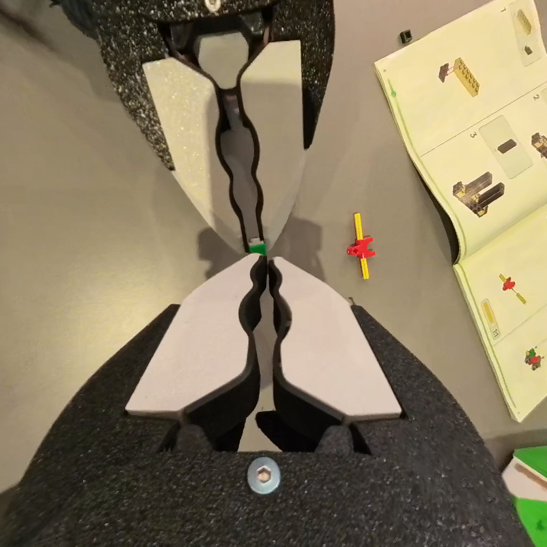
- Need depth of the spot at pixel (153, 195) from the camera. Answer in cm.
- Roughly 20.0 cm.
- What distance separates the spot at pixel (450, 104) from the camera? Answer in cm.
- Approximately 25.7 cm.
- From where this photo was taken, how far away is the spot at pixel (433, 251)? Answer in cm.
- The depth is 26.9 cm.
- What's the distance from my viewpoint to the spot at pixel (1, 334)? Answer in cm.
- It's roughly 18.2 cm from the lens.
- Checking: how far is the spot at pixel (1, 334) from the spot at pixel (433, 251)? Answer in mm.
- approx 346 mm
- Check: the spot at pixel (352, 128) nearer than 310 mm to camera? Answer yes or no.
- yes
